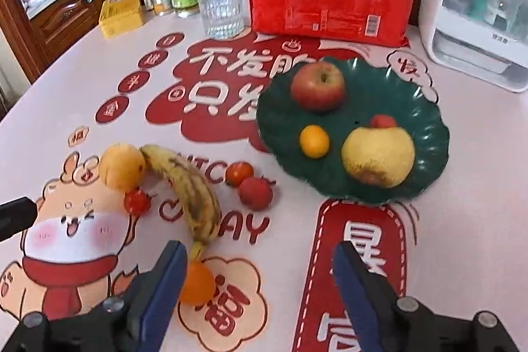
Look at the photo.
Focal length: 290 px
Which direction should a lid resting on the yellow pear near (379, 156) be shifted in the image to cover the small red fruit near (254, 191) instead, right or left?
left

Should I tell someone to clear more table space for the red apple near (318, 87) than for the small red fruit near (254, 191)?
yes

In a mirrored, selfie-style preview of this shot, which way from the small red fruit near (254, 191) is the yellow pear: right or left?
left

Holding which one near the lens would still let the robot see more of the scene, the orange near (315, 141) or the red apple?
the orange

